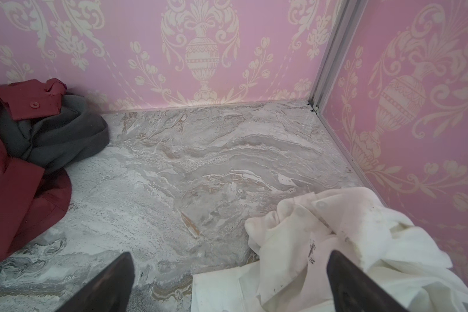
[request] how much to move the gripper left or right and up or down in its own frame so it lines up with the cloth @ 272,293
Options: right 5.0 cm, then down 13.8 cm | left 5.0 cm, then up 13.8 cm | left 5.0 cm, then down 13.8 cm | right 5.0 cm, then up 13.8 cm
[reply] right 5.0 cm, then down 13.8 cm
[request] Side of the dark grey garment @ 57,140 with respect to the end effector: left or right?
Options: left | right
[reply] left
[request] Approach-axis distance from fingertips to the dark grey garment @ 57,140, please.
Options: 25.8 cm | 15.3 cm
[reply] 25.8 cm
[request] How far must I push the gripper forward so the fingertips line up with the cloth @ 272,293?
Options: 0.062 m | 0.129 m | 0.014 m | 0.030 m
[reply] 0.062 m
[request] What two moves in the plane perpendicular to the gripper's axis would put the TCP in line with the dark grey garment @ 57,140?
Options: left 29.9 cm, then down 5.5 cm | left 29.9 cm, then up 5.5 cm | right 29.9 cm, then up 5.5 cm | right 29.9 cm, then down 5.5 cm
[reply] left 29.9 cm, then down 5.5 cm
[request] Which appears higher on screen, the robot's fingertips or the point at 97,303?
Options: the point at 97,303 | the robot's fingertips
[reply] the robot's fingertips
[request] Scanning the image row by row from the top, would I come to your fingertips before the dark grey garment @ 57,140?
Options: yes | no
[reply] no
